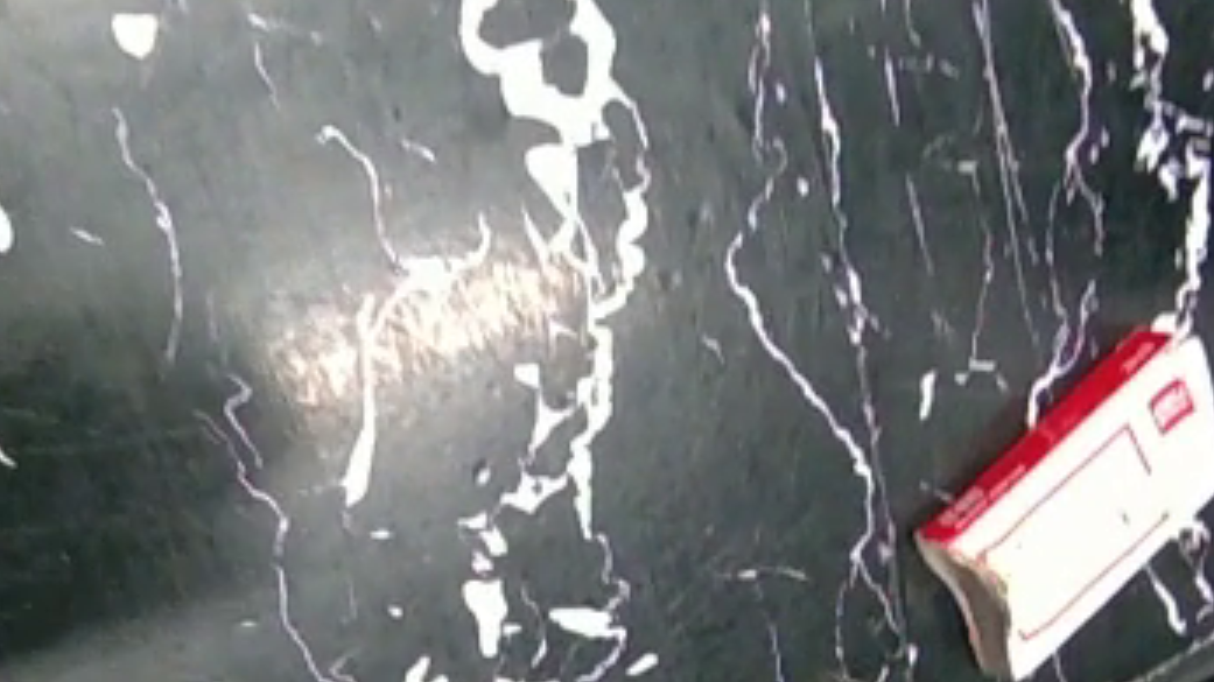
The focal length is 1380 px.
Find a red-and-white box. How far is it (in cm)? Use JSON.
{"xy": [1124, 459], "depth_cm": 27.6}
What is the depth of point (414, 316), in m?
0.22
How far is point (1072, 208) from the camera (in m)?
0.27
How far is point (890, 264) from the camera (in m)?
0.26
